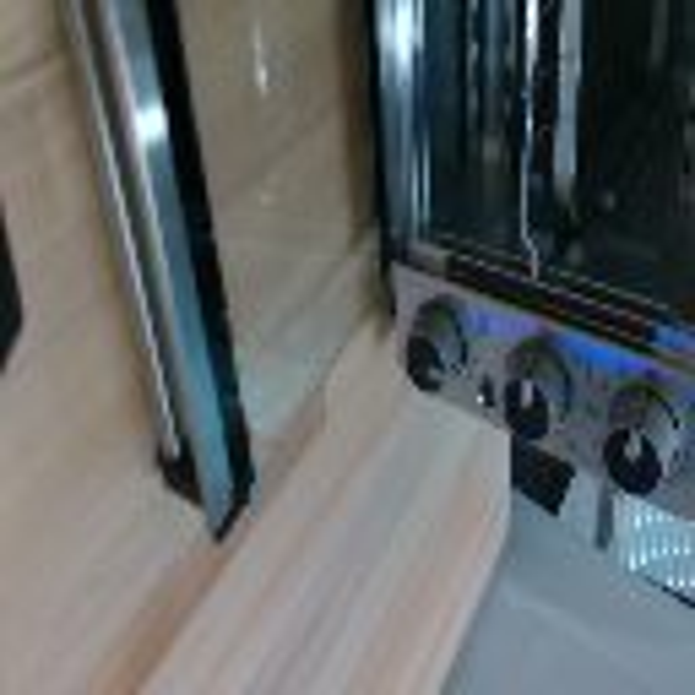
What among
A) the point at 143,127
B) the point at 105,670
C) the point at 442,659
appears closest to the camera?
the point at 143,127

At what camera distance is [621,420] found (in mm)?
350

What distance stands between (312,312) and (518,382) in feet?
0.400

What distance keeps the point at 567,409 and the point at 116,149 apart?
26.4cm

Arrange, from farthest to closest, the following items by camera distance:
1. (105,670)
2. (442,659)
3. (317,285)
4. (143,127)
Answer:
(442,659), (317,285), (105,670), (143,127)

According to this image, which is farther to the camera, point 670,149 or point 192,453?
point 670,149

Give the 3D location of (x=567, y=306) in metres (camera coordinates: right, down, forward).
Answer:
(0.121, -0.016, 0.374)

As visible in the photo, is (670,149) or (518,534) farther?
(518,534)

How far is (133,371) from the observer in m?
0.295

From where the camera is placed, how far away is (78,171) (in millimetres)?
256

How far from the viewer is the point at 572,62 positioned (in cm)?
34.8

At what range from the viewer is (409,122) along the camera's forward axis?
1.304ft

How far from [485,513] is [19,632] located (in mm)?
539

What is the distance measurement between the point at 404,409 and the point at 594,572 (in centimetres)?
42.0

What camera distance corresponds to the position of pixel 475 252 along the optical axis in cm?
40.7

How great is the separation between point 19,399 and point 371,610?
0.349 m

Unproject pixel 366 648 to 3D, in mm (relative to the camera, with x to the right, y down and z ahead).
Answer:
(14, 183, 542)

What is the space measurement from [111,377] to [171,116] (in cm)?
9.2

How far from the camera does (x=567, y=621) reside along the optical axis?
2.553 ft

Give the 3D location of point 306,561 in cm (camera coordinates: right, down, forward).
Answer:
(-2.8, 10.7, 44.2)

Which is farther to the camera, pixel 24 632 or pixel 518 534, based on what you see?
pixel 518 534

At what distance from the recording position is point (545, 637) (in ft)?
2.519

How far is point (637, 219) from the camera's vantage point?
1.338 ft
